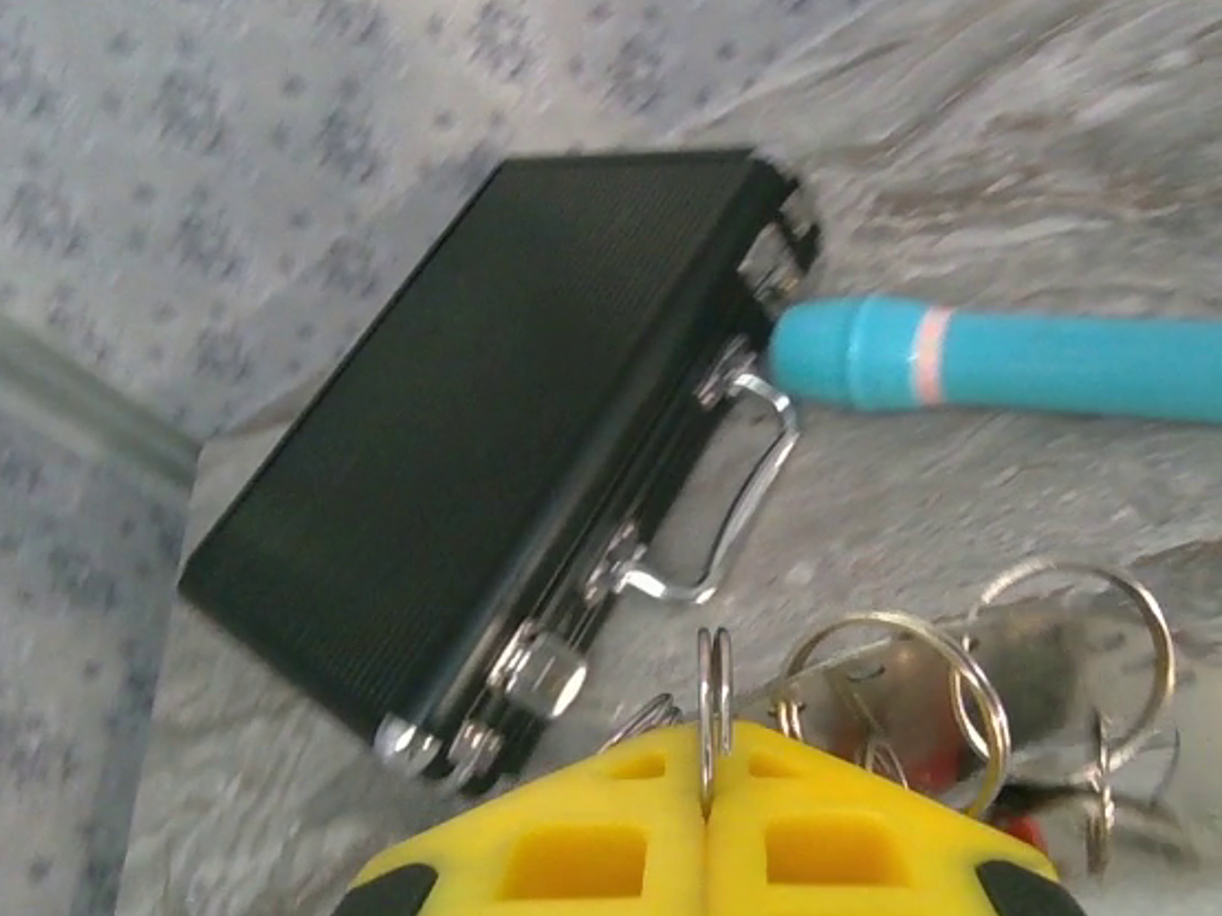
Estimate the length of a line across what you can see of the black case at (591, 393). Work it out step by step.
True size ≈ 28.2 cm
Edges: (337, 717), (770, 165)
Size in the image = √((770 − 337)² + (717 − 165)²) = 702 px
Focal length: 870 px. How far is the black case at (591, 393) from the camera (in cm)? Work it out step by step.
Distance = focal length × true size / size in the image = 870 × 28.2 / 702 = 34.9 cm
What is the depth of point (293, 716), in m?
0.41
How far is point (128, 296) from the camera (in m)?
0.56
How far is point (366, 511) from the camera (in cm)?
36.8
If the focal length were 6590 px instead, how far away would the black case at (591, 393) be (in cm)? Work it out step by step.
Distance = focal length × true size / size in the image = 6590 × 28.2 / 702 = 264.7 cm
